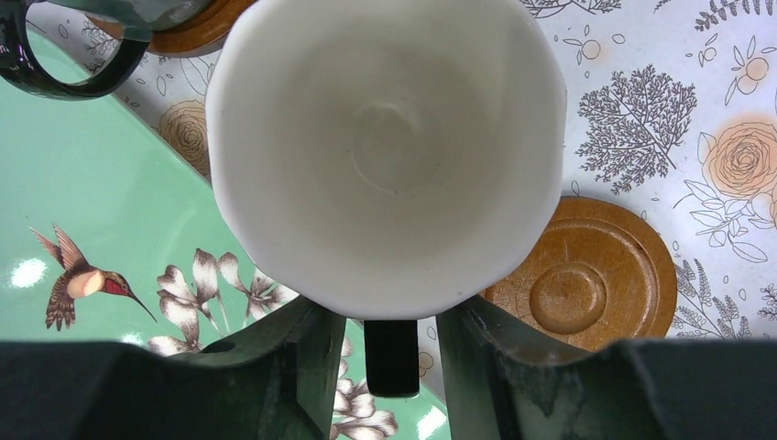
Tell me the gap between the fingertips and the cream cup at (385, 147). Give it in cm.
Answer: about 5.5 cm
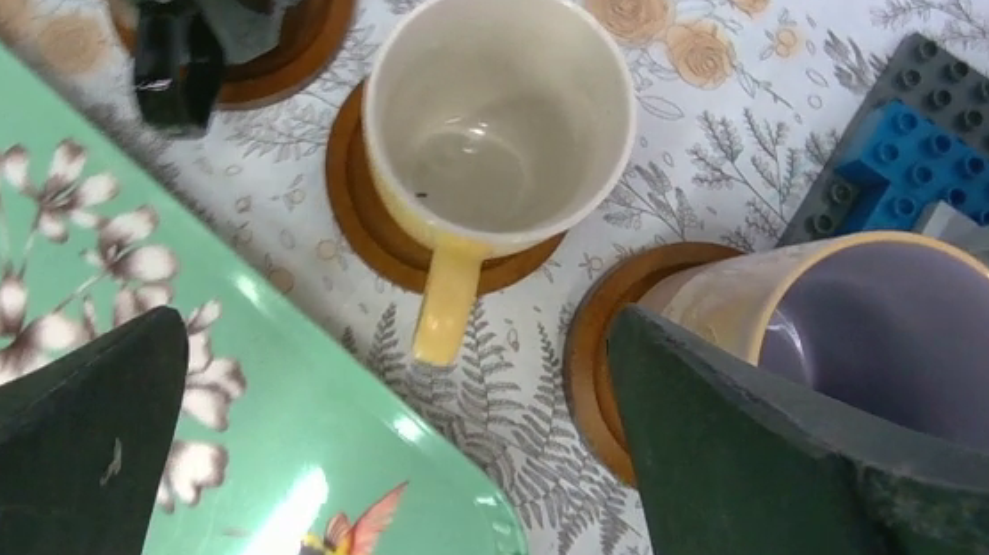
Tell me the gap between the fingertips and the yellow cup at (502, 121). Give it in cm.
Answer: about 19.1 cm
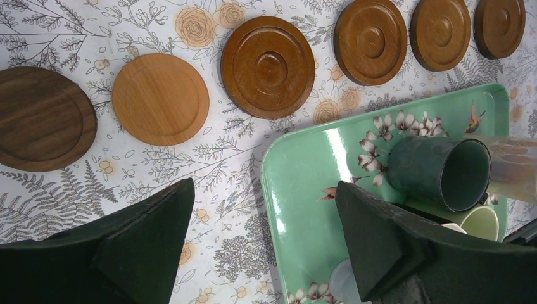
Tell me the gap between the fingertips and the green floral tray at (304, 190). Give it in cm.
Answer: about 20.3 cm
